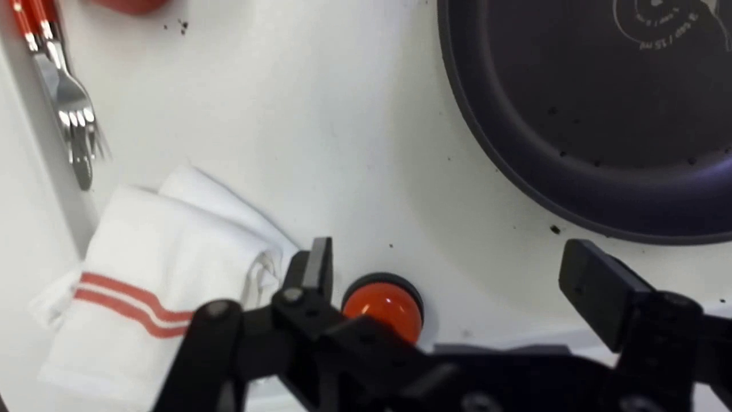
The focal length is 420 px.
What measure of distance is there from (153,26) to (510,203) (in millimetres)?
316

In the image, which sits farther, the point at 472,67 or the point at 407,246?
the point at 407,246

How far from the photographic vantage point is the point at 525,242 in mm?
341

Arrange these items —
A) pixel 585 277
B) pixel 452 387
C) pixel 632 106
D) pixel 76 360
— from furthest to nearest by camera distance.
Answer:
1. pixel 76 360
2. pixel 632 106
3. pixel 585 277
4. pixel 452 387

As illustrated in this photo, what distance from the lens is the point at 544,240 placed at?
0.34 m

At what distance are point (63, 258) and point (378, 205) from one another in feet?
0.96

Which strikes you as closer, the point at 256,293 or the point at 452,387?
the point at 452,387

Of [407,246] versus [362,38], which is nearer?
[362,38]

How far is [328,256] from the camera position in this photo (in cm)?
14.3

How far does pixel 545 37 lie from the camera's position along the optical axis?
29.8 centimetres

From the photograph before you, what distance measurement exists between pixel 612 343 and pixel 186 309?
28.2 centimetres

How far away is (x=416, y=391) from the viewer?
0.251 ft

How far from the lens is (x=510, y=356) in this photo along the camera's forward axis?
9.6cm

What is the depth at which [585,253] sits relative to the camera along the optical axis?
0.15 metres

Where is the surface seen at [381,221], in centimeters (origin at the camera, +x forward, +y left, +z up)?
(34.6, -1.3, -1.3)

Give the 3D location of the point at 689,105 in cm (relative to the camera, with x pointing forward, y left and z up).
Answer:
(29.9, -23.1, 7.2)

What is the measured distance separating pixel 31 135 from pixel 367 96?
0.952 feet

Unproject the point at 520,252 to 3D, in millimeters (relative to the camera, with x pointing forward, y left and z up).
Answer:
(343, -126, -38)

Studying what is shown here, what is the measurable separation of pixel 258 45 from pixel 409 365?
0.990 ft

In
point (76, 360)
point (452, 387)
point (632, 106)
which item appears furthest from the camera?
point (76, 360)

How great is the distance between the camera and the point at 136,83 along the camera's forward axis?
1.125ft

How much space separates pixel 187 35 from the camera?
0.33 metres

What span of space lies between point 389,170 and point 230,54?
154mm
